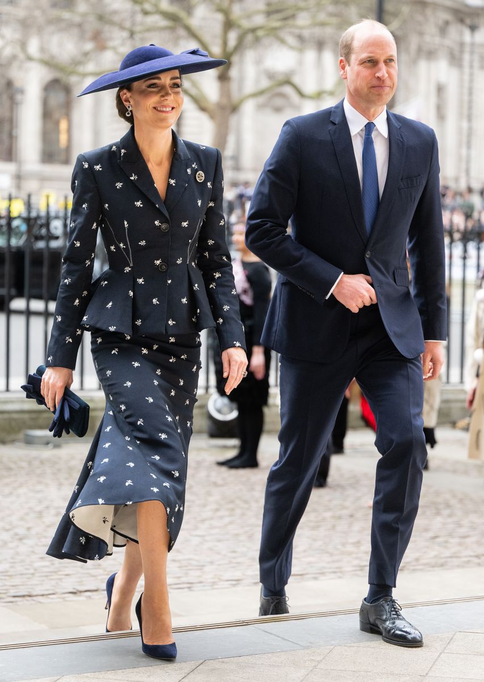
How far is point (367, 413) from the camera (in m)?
16.187
